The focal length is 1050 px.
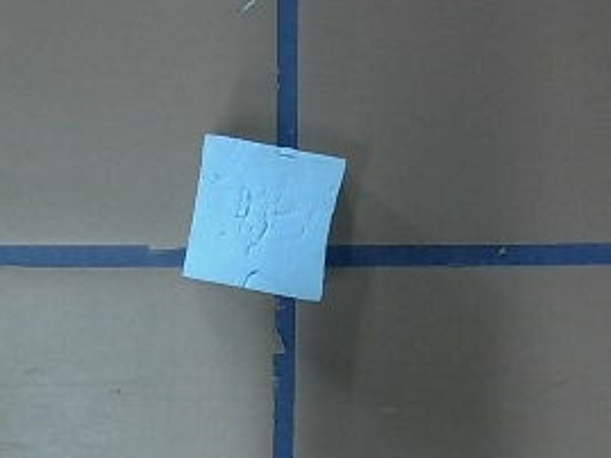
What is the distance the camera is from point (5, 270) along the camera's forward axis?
490 millimetres

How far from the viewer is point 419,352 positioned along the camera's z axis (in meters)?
0.503

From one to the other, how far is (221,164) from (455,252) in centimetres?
13.1

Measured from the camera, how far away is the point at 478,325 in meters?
0.504

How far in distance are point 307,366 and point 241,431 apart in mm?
45

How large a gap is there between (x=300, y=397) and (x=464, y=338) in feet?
0.271

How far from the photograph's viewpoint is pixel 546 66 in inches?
19.71

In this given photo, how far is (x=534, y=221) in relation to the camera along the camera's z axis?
504mm

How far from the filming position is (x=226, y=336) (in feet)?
1.632

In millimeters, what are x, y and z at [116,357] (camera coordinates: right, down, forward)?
(-90, 61, 495)

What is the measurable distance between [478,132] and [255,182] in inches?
4.81

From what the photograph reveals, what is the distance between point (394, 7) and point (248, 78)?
73 millimetres

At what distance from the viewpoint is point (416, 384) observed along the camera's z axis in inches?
19.84

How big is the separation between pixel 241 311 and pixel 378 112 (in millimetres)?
113

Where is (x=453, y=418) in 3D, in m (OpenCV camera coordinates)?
(0.071, 0.091, 0.506)

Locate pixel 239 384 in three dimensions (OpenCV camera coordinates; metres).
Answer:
(-0.031, 0.074, 0.499)

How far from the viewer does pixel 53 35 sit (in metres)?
0.486

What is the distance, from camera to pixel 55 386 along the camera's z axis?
19.44 inches
